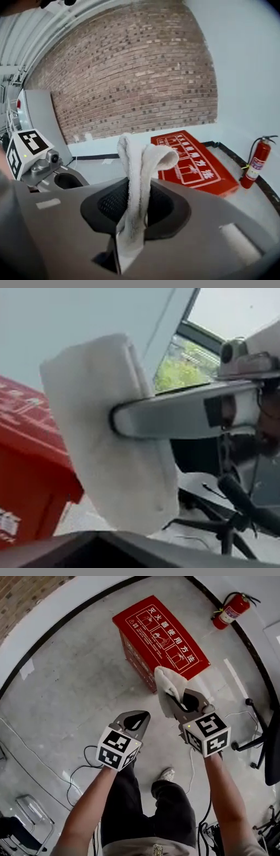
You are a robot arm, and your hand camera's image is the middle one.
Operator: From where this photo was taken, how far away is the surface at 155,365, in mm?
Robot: 1127mm
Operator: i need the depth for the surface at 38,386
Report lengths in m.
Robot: 1.122m
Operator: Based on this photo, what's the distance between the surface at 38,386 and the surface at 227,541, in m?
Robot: 1.381m
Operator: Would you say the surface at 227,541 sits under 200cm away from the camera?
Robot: yep
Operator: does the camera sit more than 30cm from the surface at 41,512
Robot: nope
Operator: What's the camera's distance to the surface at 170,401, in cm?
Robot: 13.7cm
